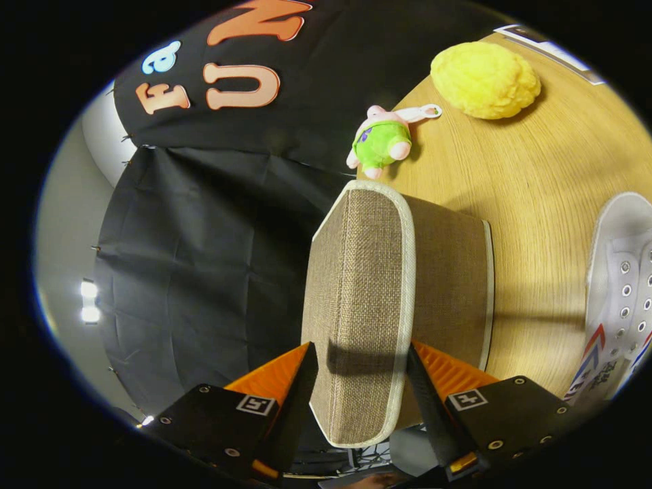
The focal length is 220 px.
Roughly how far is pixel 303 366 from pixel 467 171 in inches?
13.78

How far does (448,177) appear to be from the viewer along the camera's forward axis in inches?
12.48

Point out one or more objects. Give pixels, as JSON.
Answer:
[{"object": "white lace-up shoe", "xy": [624, 285]}, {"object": "yellow fluffy ball", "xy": [485, 80]}, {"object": "wooden table", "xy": [542, 176]}]

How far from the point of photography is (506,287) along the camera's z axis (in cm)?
18.7

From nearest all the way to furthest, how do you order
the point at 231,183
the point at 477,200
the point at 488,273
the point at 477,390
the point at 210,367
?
the point at 477,390 < the point at 488,273 < the point at 477,200 < the point at 210,367 < the point at 231,183

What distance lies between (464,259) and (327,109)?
33.58 inches

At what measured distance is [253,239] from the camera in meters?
1.029

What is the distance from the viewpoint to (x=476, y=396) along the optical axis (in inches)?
1.97

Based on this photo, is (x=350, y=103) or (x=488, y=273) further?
(x=350, y=103)

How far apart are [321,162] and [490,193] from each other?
1.060m

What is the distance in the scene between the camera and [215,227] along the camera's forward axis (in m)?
0.998

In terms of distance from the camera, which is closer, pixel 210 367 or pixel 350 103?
pixel 350 103

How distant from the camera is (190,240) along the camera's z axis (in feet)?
3.119

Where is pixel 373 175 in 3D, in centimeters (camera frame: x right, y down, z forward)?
(10.2, -18.0, 47.5)

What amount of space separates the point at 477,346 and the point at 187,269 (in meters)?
1.103

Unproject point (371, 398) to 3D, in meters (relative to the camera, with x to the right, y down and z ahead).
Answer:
(0.024, 0.109, 0.104)

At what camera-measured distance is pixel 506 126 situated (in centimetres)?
18.7

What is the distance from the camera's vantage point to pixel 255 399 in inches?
2.53
